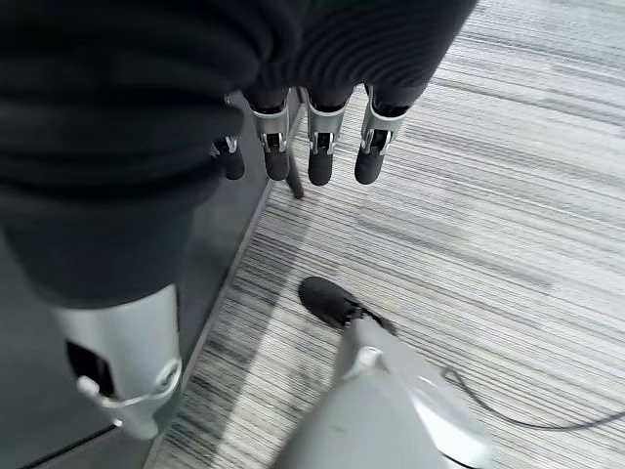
The camera depth at the surface at (321, 369) is 22 inches.
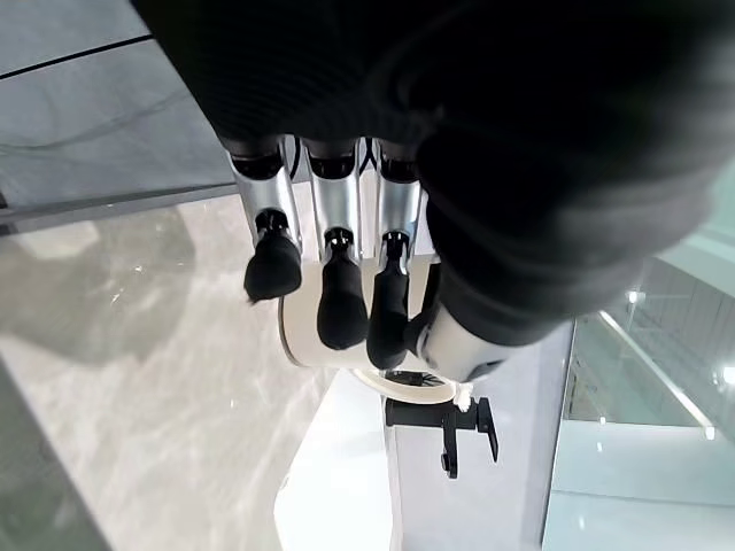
The camera depth at the surface at (231, 530) is 8 inches.
